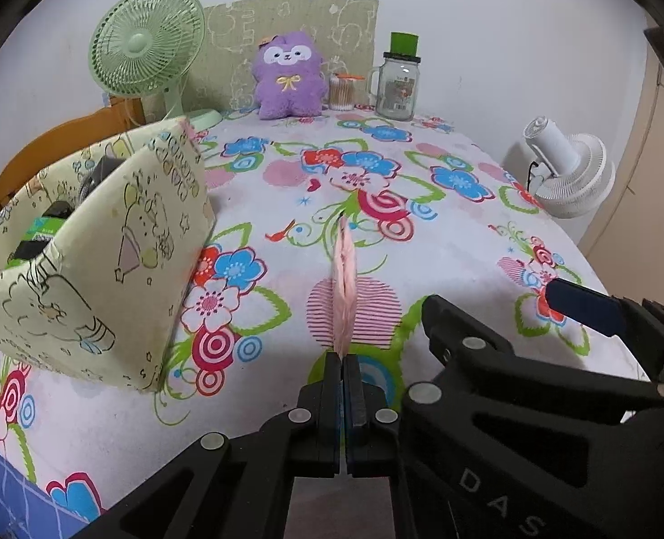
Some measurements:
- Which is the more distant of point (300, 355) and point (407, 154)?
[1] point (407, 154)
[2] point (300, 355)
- 1
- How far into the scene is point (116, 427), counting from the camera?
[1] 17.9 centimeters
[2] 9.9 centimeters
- 2
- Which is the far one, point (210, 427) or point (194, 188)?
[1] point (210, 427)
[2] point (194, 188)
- 2
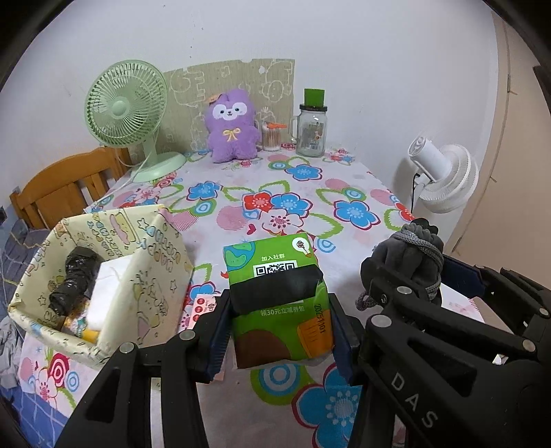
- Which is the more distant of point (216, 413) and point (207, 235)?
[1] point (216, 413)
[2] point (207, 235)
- 2
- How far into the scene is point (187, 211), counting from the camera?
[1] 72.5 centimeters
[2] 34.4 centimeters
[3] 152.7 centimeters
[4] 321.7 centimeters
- 2
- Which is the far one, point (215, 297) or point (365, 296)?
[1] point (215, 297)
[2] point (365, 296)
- 1
